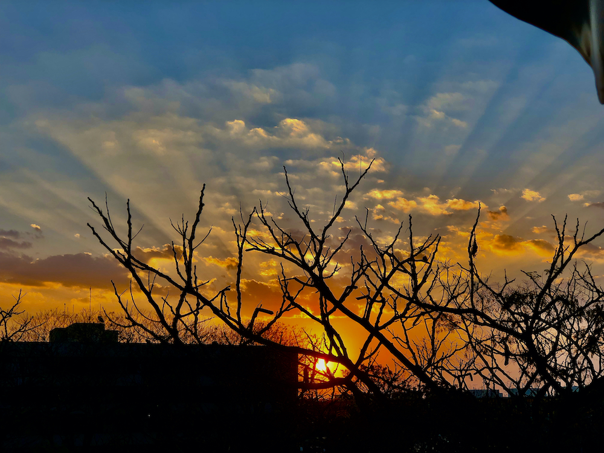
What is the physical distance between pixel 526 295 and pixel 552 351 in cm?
141

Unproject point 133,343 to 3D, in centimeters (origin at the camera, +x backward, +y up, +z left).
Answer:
(-3628, -936, 1340)

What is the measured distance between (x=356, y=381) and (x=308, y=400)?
267 cm

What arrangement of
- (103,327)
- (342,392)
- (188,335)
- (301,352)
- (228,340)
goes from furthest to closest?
(103,327) > (188,335) > (228,340) > (342,392) > (301,352)

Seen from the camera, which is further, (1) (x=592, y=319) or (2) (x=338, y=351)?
(1) (x=592, y=319)

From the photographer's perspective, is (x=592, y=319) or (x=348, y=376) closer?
(x=348, y=376)

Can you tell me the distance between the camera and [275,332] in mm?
28797

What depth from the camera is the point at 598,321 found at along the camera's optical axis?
6414mm

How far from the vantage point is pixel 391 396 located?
4.81 metres

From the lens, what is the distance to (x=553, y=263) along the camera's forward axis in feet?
14.2

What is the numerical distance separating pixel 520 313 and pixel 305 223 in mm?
2217

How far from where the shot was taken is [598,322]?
6426 mm

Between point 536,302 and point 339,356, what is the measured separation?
180cm

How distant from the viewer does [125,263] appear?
3.81 m

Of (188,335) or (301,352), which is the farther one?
(188,335)

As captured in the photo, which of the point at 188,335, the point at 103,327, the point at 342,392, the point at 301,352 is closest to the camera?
the point at 301,352

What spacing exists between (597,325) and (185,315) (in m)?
5.85

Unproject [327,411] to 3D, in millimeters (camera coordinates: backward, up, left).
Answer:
(-6949, -2824, -392)

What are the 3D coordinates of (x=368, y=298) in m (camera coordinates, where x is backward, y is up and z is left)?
(-4.44, -0.70, -0.64)

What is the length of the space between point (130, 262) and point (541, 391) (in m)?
3.84

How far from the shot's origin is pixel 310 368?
167 inches

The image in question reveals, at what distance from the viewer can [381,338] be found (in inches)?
151

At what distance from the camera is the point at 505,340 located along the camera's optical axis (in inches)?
246
